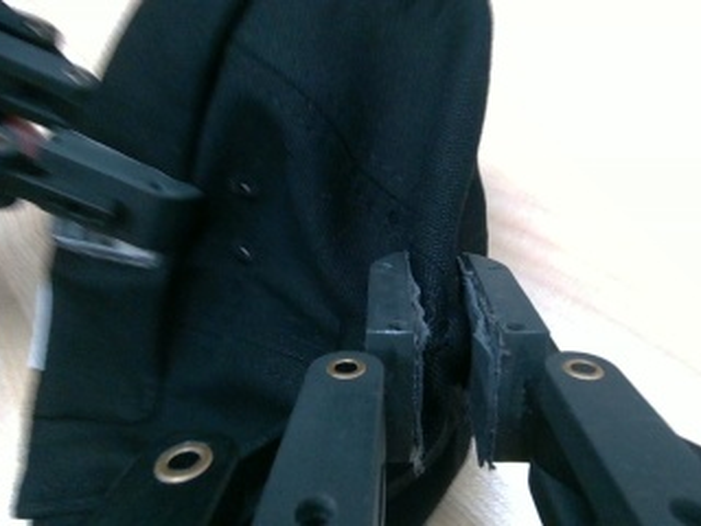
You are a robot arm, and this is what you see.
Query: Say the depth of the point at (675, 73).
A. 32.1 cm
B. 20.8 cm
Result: B
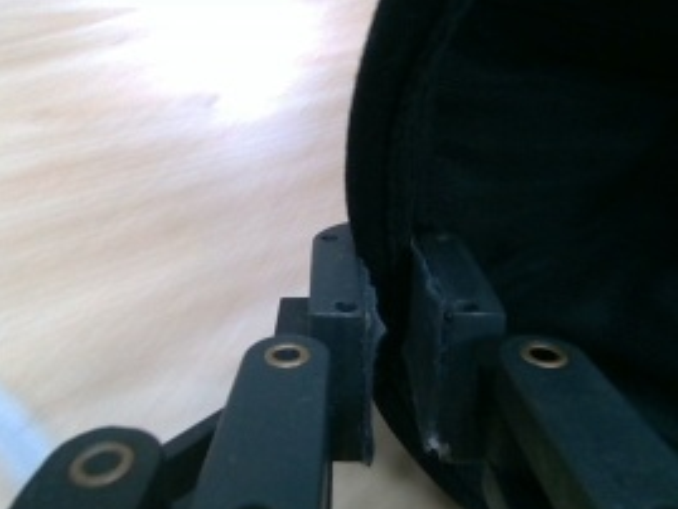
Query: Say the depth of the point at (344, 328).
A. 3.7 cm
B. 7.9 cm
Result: B
